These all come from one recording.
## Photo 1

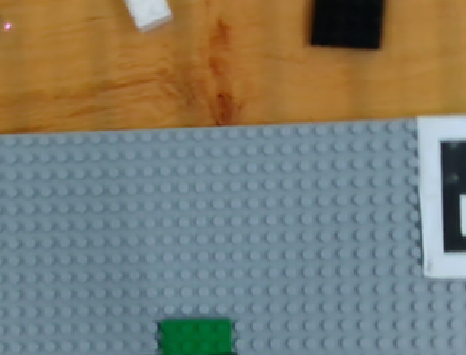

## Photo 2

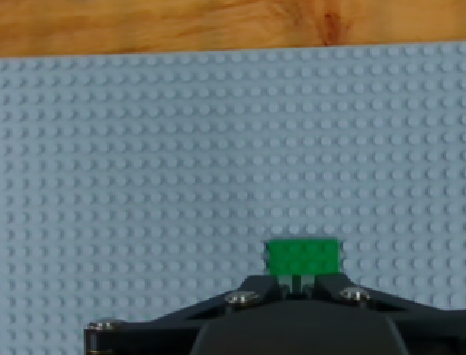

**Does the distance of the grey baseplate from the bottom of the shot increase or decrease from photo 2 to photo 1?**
decrease

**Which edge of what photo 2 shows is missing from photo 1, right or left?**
left

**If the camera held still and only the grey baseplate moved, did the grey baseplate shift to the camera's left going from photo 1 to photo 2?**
no

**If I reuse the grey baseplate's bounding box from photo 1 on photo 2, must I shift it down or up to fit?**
up

